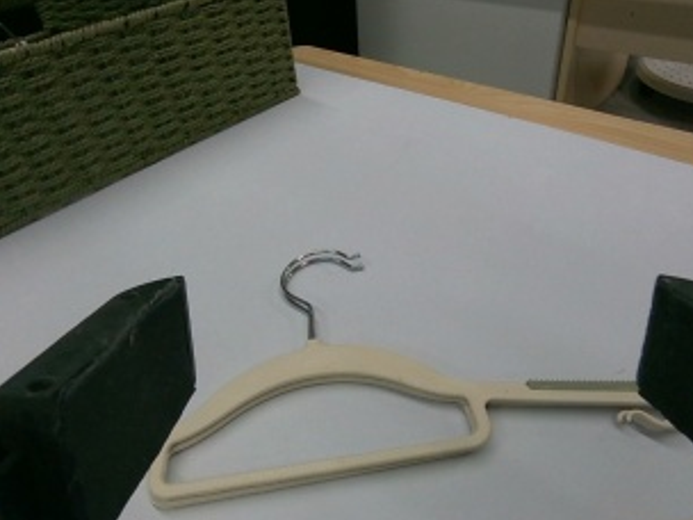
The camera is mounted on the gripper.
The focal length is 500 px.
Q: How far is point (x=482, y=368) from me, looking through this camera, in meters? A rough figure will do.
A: 0.25 m
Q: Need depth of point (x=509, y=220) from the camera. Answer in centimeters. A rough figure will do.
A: 34 cm
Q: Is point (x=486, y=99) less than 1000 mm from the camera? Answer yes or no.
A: yes
